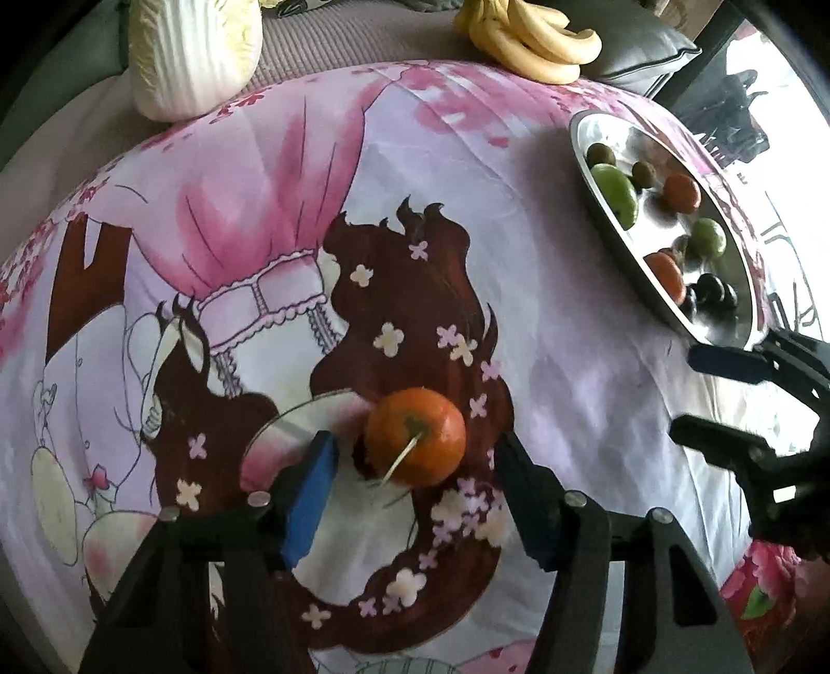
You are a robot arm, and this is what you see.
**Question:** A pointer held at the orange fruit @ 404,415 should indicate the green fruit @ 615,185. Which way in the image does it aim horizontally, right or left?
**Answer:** right

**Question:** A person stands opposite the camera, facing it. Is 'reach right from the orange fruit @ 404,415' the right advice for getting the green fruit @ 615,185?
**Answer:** no

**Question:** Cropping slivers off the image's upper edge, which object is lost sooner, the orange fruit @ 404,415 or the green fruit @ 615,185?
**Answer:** the green fruit

